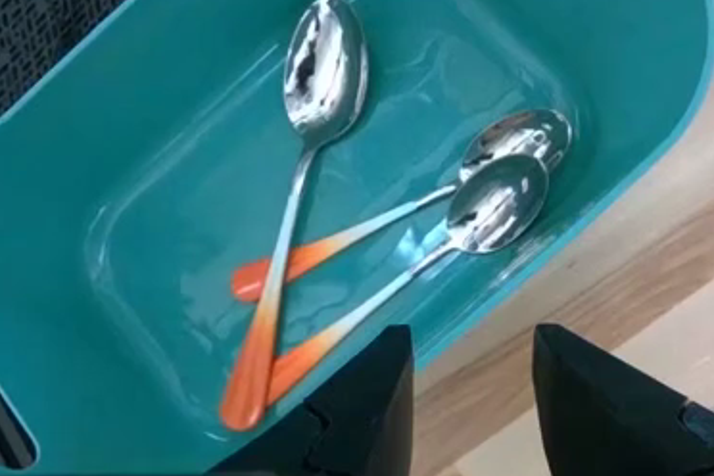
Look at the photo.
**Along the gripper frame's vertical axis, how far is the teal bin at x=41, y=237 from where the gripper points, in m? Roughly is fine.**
Down by 0.04 m.

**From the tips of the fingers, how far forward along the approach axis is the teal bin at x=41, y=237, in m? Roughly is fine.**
0.17 m.

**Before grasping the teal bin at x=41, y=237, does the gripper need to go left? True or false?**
True

